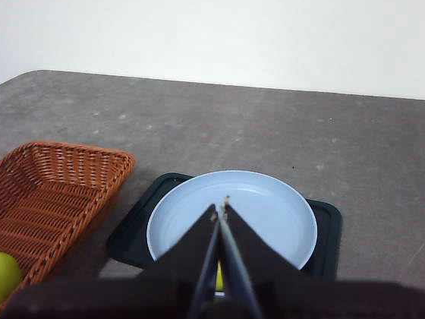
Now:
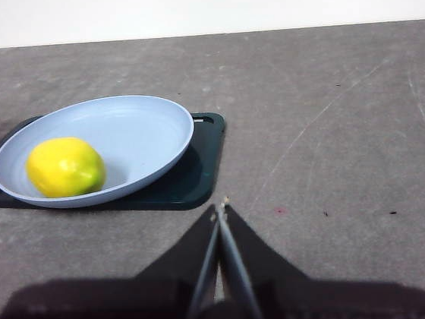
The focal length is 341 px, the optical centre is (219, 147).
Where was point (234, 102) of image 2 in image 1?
[349, 191]
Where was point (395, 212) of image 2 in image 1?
out of view
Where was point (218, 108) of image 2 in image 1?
[333, 195]
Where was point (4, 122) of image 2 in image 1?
[142, 171]
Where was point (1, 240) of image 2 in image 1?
hidden
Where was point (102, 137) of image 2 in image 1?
hidden
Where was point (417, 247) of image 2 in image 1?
out of view
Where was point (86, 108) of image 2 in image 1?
[216, 178]
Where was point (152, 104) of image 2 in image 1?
[275, 186]
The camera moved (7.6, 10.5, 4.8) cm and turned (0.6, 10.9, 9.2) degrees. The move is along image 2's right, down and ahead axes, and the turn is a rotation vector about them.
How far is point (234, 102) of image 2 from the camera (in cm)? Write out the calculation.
Same point in image 1: (349, 191)
Lens distortion: small
Without the rotation = (349, 191) rotated by (-0.6, -10.9, -9.2) degrees = (285, 177)
Shift in y = 177 − 102 = 75 px
Pixels from centre = 177 − 147 = 30 px
Depth = (focal length × move down − pixels from centre × move ahead) / shift = (341 × 10.5 − 30 × 4.8) / 75 = (3580.5 − 144) / 75 = 3436.5 / 75 = 45.8 cm
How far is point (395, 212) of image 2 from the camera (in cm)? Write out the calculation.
Same point in image 1: out of view, so can't triangulate
Estimated depth ≈ 27.4 cm
